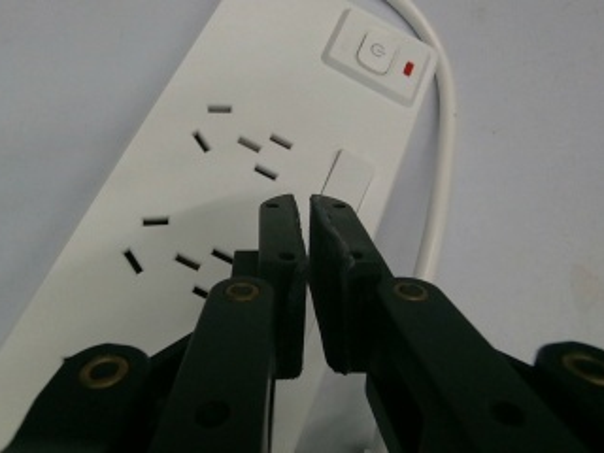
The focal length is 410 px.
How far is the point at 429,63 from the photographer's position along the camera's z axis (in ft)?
0.544

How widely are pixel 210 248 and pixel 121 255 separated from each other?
0.026 meters

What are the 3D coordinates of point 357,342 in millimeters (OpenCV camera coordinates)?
(11, 23, 81)

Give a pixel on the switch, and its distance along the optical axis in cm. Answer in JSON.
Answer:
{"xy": [374, 51], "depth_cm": 15.7}

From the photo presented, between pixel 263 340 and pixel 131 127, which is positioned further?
pixel 131 127

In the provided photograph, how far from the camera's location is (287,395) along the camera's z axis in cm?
12.0

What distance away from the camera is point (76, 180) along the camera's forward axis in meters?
0.143

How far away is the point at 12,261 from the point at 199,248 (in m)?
0.066

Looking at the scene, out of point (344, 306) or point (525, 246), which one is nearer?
point (344, 306)

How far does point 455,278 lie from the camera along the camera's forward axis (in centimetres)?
17.3

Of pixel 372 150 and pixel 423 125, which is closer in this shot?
pixel 372 150

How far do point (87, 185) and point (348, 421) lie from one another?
0.126m

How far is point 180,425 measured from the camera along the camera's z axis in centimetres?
4.7

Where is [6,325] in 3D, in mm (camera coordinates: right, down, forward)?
(-96, 32, 126)

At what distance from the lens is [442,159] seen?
0.172 m

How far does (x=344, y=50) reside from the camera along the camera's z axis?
0.508ft

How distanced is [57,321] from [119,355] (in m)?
0.065

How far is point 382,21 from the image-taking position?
163 mm
